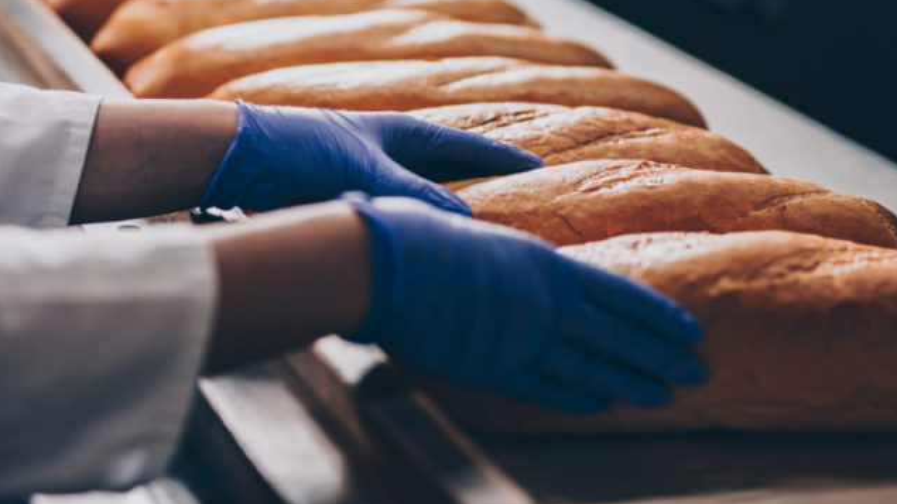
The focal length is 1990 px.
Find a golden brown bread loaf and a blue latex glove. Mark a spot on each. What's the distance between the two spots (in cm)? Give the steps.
Golden brown bread loaf: at (810, 342), depth ≈ 99.7 cm
Blue latex glove: at (519, 315), depth ≈ 92.9 cm
Gap in the image plane ≈ 15.1 cm
Depth gap = 99.7 − 92.9 = 6.8 cm
Distance = √(gap in the image plane² + depth gap²) = √(15.1² + 6.8²) = 16.6 cm
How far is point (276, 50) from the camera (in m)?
1.322
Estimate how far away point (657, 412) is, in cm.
97.7
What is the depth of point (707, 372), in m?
0.971
